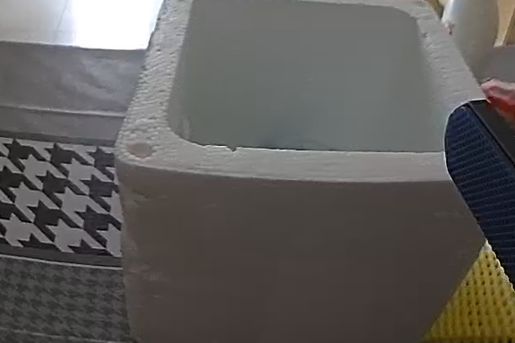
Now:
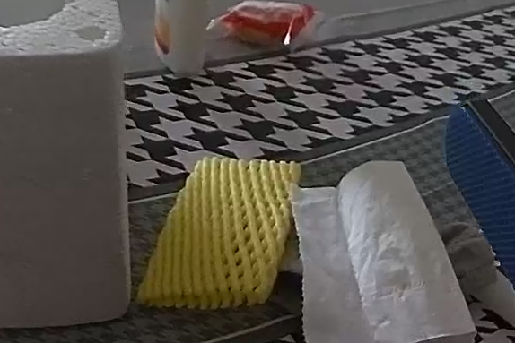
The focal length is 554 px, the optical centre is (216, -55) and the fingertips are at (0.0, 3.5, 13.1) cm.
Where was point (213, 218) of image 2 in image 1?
[485, 277]
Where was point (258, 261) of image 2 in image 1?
out of view
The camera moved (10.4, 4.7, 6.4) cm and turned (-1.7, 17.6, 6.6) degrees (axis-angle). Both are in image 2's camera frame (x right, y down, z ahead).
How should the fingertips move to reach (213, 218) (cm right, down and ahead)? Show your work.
In image 1: (485, 277)
Lens distortion: too large to triangulate
Depth by eye ~ 26.1 cm
Right of the camera ~ -0.2 cm
Down from the camera ~ 14.1 cm
From the fingertips = (right, down, depth) - fingertips = (-0.2, 14.1, 26.1) - (0.0, 3.5, 13.1) = (-0.2, 10.6, 13.0) cm
Is that point where the fingertips would close? no
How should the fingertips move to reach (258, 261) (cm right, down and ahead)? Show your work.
In image 1: out of view, so can't triangulate
Depth by eye ~ 22.1 cm
Right of the camera ~ 1.9 cm
Down from the camera ~ 14.4 cm
From the fingertips = (right, down, depth) - fingertips = (1.9, 14.4, 22.1) - (0.0, 3.5, 13.1) = (1.9, 10.9, 9.0) cm
Is that point where the fingertips would close? no
